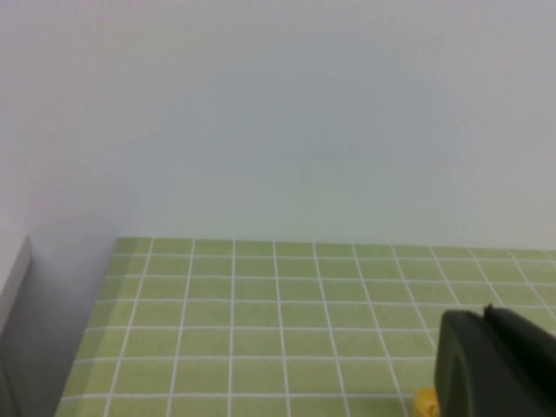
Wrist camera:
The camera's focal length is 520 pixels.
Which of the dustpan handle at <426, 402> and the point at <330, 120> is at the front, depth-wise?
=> Should be the dustpan handle at <426, 402>.
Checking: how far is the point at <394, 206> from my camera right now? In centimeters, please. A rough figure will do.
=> Roughly 60 cm.
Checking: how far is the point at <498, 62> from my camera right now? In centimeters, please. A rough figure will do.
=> 51 cm, roughly.
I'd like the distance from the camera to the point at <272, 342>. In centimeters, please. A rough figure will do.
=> Roughly 48 cm.
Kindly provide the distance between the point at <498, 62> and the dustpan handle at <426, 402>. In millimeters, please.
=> 325 mm or so.
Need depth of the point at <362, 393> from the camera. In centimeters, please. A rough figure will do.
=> Roughly 44 cm from the viewpoint.
